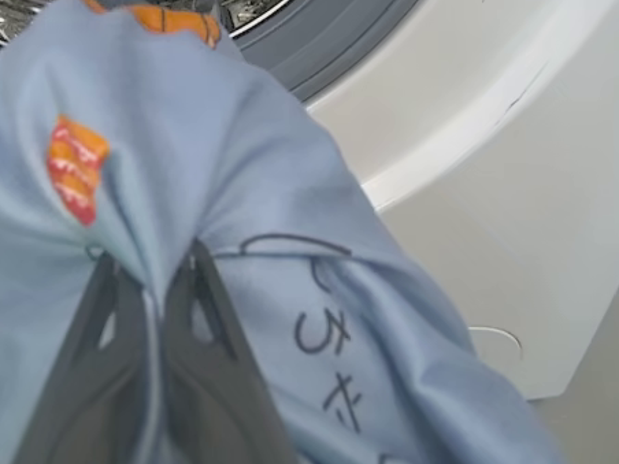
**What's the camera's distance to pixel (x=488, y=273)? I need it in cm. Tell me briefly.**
It's about 44.6 centimeters away.

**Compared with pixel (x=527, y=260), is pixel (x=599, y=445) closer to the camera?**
no

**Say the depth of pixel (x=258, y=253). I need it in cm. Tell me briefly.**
About 10.7 centimeters from the camera.

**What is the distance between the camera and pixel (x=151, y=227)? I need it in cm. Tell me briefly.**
9.3 centimeters from the camera.

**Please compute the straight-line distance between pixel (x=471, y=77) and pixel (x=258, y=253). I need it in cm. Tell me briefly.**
About 27.2 centimeters.

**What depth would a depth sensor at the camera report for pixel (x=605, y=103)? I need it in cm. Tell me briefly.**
Around 36.6 centimeters.

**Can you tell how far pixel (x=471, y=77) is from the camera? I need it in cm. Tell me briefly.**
Roughly 35.2 centimeters from the viewpoint.

